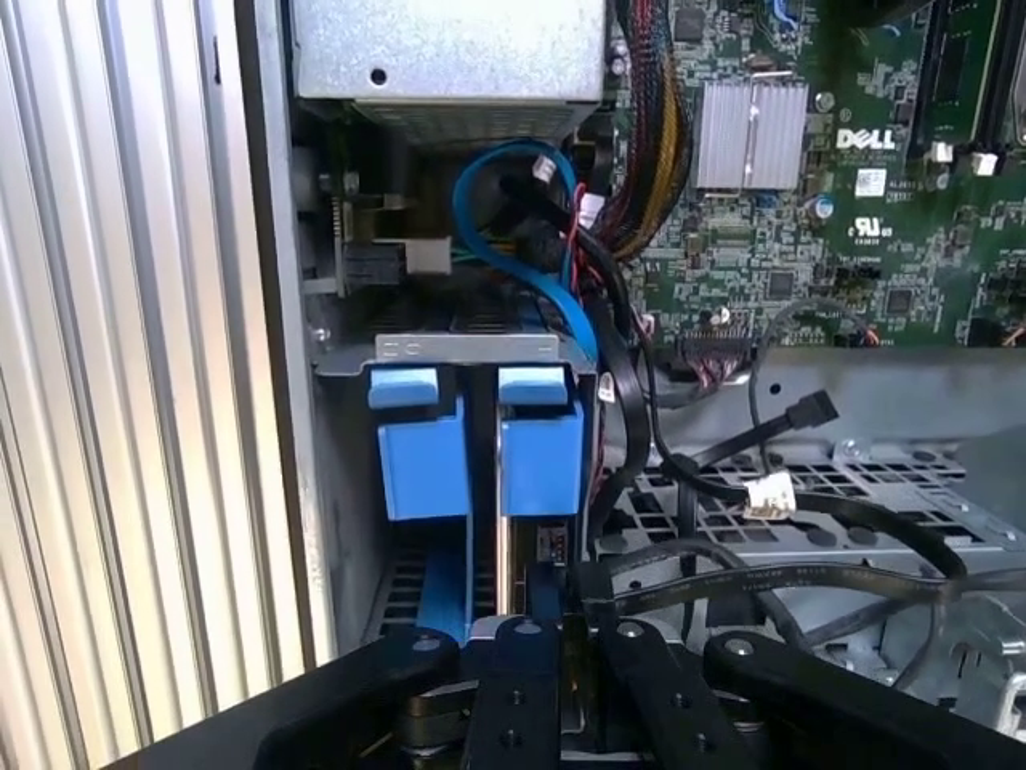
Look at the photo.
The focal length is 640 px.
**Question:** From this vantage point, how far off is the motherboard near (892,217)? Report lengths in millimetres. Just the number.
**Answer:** 281

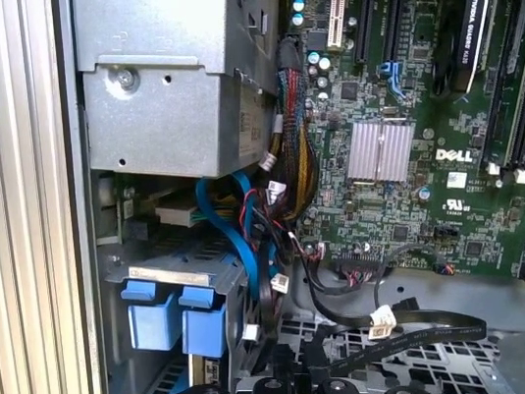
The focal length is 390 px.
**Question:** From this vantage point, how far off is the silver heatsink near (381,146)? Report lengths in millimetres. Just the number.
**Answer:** 285

